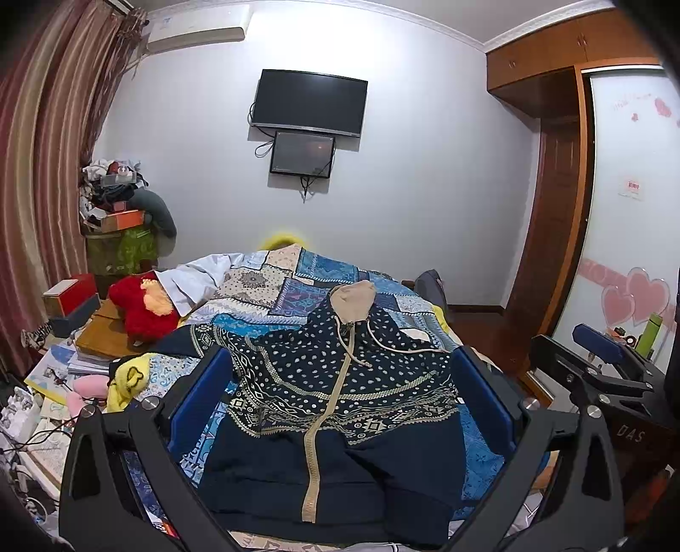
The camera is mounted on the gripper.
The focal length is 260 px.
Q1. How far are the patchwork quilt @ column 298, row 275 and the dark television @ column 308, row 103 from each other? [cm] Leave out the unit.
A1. 124.3

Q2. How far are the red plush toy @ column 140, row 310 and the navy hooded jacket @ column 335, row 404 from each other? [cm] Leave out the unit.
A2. 59.9

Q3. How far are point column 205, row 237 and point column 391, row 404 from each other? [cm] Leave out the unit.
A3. 180.0

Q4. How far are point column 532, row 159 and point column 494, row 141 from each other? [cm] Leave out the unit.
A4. 55.3

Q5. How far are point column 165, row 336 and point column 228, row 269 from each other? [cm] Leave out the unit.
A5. 47.4

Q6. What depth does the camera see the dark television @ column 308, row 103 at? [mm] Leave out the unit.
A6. 1493

